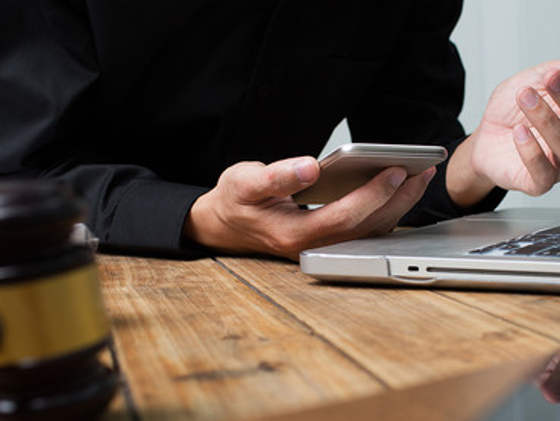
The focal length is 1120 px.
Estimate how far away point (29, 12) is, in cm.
85.9
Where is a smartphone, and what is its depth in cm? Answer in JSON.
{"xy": [366, 167], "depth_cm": 70.9}
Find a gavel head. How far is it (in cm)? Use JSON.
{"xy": [31, 309], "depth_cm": 41.2}
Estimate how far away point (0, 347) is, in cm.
41.3
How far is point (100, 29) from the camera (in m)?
0.878
